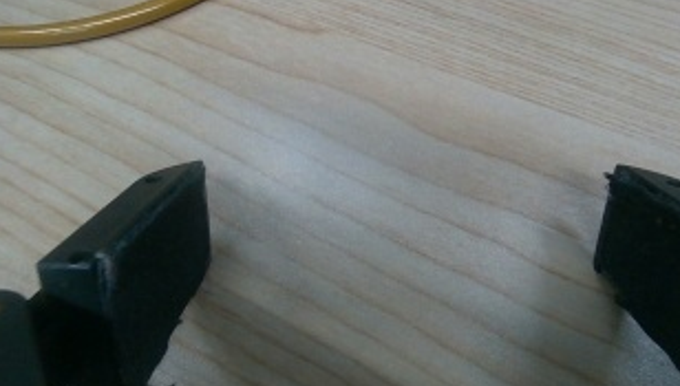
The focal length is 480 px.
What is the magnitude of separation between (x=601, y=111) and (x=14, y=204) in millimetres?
185

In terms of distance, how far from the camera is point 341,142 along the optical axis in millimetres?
150

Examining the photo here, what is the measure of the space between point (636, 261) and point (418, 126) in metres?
0.078

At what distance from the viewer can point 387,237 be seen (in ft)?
0.446

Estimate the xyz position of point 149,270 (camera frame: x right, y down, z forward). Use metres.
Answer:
(-0.030, 0.012, 0.078)

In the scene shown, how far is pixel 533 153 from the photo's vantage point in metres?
0.144

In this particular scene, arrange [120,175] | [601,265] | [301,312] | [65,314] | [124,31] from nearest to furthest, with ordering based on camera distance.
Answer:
[65,314] < [601,265] < [301,312] < [120,175] < [124,31]

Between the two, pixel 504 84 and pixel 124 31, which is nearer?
pixel 504 84

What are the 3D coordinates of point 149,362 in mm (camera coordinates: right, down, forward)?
(-30, 27, 79)

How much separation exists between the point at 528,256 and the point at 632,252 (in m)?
0.044

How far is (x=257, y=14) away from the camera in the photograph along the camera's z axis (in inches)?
6.90

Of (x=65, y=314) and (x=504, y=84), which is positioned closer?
(x=65, y=314)

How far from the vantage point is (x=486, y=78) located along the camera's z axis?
0.157 meters

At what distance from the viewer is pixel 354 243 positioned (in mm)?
136

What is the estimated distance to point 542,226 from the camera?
0.440ft

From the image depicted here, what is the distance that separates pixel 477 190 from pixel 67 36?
154 millimetres

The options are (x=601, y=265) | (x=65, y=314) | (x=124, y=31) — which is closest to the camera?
(x=65, y=314)

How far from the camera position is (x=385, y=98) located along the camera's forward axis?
15.6 centimetres

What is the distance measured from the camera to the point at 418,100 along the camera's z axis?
15.5 cm

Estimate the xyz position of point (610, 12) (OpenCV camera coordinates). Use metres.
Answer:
(0.097, -0.065, 0.165)

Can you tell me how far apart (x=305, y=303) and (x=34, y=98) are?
12.0cm

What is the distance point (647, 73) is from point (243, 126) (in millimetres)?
134

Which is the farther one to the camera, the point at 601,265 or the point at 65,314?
the point at 601,265
